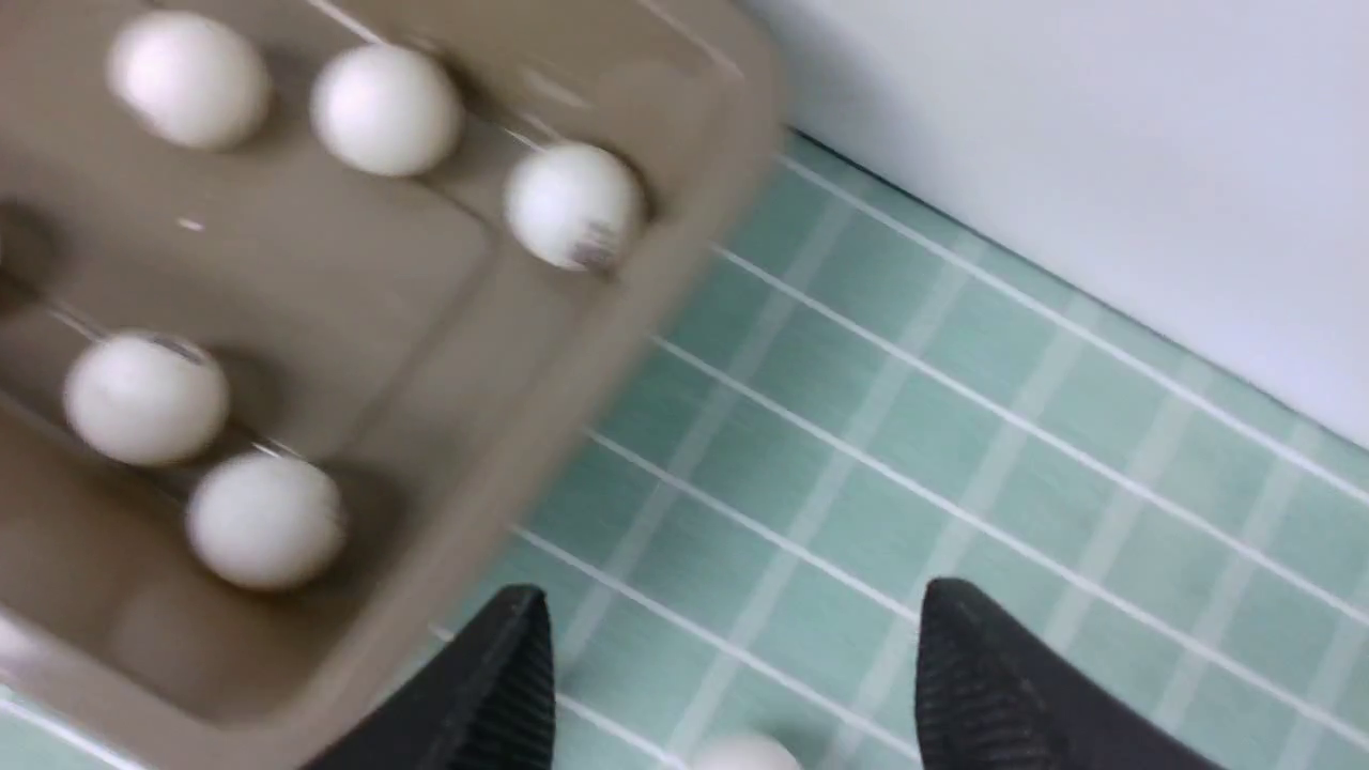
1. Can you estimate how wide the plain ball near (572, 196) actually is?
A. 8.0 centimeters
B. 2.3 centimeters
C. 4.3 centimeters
C. 4.3 centimeters
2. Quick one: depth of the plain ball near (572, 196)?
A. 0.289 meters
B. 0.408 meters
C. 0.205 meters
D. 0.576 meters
A. 0.289 meters
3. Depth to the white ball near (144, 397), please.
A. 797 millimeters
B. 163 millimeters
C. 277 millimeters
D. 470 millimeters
C. 277 millimeters
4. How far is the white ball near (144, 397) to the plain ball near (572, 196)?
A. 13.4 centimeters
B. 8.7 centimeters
A. 13.4 centimeters
